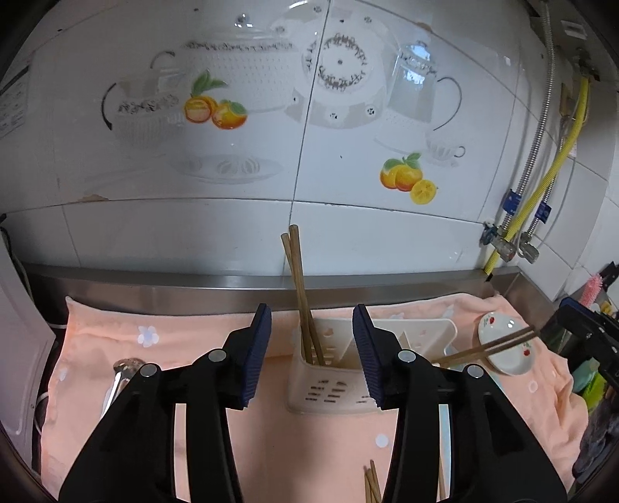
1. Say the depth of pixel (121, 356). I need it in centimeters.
I'd say 25 cm.
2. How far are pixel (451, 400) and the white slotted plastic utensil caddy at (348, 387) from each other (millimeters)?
About 175 mm, straight-line.
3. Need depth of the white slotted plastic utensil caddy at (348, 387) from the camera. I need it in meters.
About 0.21 m.
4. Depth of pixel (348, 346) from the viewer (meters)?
Somewhere near 0.26 m.
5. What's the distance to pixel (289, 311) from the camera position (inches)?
About 13 in.
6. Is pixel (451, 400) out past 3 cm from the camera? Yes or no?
yes
